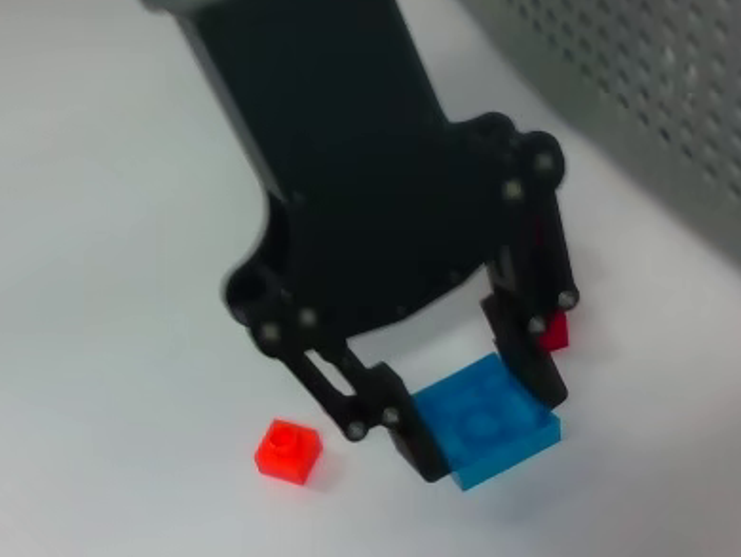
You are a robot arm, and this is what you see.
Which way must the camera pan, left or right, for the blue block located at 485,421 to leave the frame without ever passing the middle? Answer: left
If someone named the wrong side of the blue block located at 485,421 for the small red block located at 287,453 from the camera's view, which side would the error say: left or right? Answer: right
